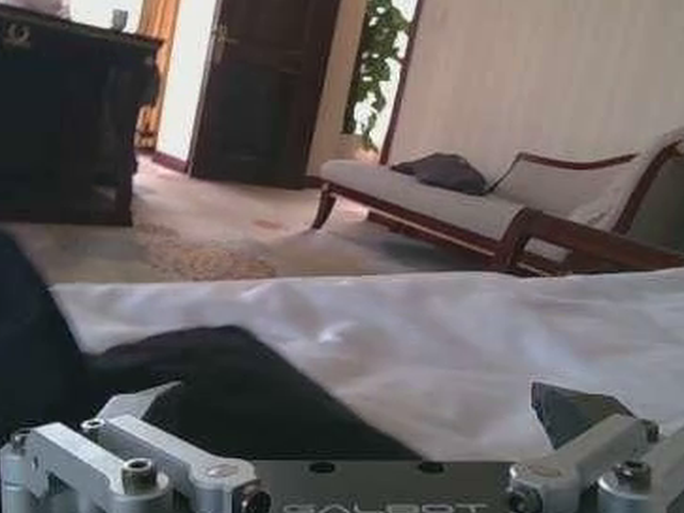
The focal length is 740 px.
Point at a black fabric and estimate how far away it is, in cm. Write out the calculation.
Location: (441, 170)
Endpoints: (407, 162), (484, 179)
Apparent size = sqrt((484 - 407)**2 + (179 - 162)**2) = 79 px
Actual size ~ 42.4 cm
Depth = focal length * actual size / apparent size = 740 * 42.4 / 79 = 397.2 cm
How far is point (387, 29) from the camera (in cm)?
522.7
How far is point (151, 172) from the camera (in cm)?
461.7
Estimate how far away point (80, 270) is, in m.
2.471
